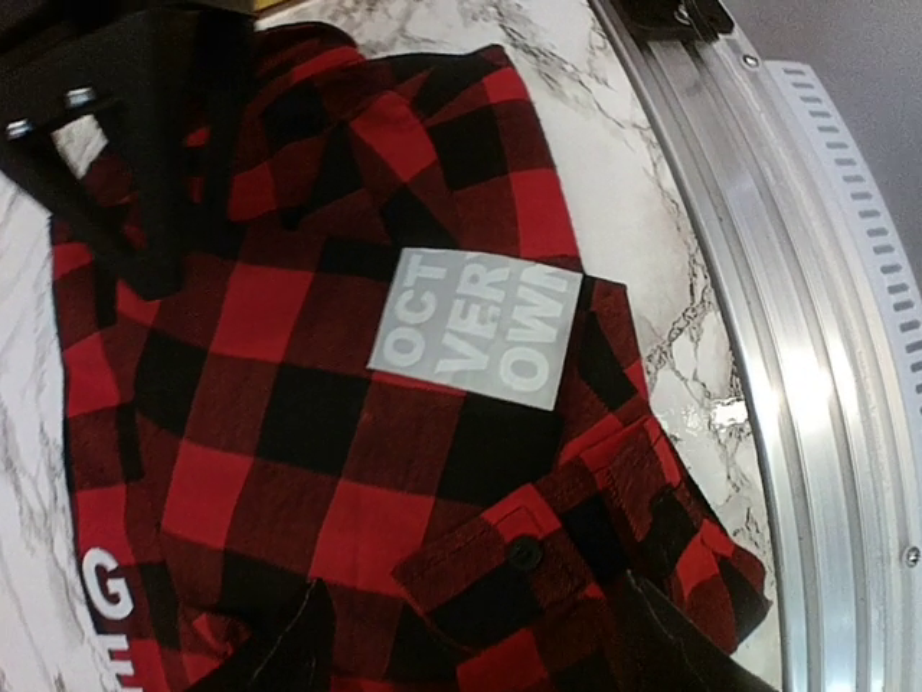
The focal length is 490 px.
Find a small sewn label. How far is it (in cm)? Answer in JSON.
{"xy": [479, 323], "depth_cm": 17.4}
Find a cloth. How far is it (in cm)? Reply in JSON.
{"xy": [248, 467], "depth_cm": 16.9}
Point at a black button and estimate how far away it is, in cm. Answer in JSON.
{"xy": [526, 554], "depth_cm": 14.6}
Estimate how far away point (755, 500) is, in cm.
16.6
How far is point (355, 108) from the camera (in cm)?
19.6
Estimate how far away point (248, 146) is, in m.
0.22
